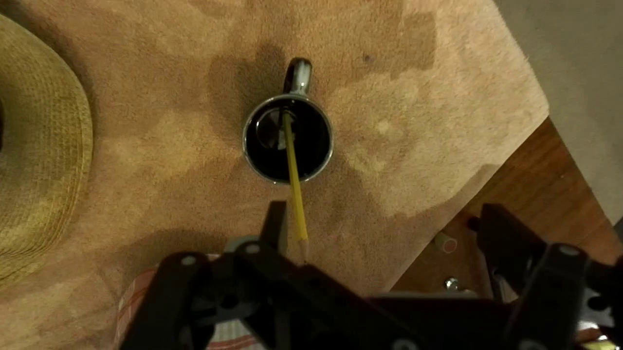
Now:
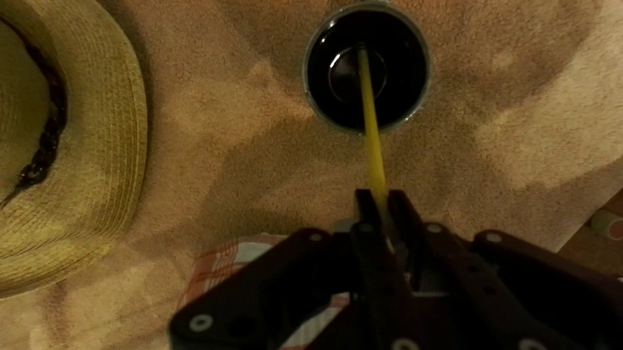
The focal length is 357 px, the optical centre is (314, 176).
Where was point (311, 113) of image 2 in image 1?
[240, 155]
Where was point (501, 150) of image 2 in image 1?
[378, 190]
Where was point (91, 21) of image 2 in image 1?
[41, 62]
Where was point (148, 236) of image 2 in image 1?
[79, 255]
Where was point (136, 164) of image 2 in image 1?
[77, 191]
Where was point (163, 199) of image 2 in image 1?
[98, 220]
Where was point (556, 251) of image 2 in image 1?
[411, 261]
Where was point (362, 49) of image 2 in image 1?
[286, 114]
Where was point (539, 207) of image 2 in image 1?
[401, 231]
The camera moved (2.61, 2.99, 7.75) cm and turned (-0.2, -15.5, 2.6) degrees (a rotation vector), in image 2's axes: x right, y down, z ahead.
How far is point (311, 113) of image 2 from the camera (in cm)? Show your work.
In image 1: (240, 155)
Lens distortion: small
Without the rotation = (240, 155) rotated by (0.2, 15.5, -2.6) degrees = (337, 155)
Shift in y = 155 - 113 = 42 px
Pixels from centre = 155 - 176 = -21 px
Depth = (focal length * move down - pixels from centre * move ahead) / shift = (357 * 2.99 - (-21) * 7.75) / 42 = (1067.43 - (-162.75)) / 42 = 1230.18 / 42 = 29.3 cm
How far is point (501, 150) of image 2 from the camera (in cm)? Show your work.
In image 1: (378, 190)
Lens distortion: small
Without the rotation = (378, 190) rotated by (0.2, 15.5, -2.6) degrees = (486, 184)
Shift in y = 184 - 150 = 34 px
Pixels from centre = 184 - 176 = 8 px
Depth = (focal length * move down - pixels from centre * move ahead) / shift = (357 * 2.99 - 8 * 7.75) / 34 = (1067.43 - 62) / 34 = 1005.43 / 34 = 29.6 cm
